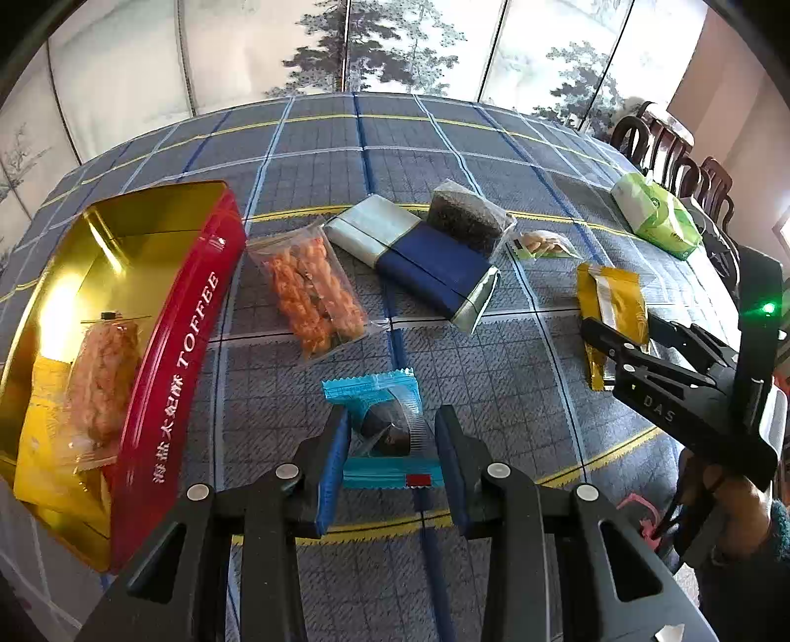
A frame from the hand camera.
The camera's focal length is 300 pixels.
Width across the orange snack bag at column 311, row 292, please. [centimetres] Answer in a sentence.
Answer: The true width of the orange snack bag at column 311, row 292 is 4.2 centimeters.
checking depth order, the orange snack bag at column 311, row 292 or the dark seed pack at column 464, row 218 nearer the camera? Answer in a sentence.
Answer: Out of the orange snack bag at column 311, row 292 and the dark seed pack at column 464, row 218, closest to the camera is the orange snack bag.
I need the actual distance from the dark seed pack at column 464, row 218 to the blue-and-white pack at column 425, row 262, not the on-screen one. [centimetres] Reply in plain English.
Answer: Straight-line distance, the dark seed pack at column 464, row 218 to the blue-and-white pack at column 425, row 262: 4.6 centimeters.
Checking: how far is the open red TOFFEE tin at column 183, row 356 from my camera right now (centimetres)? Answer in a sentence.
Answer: Seen from the camera, the open red TOFFEE tin at column 183, row 356 lies at a depth of 13.0 centimeters.
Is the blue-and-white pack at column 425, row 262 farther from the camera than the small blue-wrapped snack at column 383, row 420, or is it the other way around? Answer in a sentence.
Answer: Between the blue-and-white pack at column 425, row 262 and the small blue-wrapped snack at column 383, row 420, the more distant from the lens is the blue-and-white pack.
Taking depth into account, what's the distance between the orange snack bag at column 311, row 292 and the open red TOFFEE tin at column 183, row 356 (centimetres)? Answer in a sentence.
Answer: The distance separating the orange snack bag at column 311, row 292 and the open red TOFFEE tin at column 183, row 356 is roughly 7.9 centimeters.
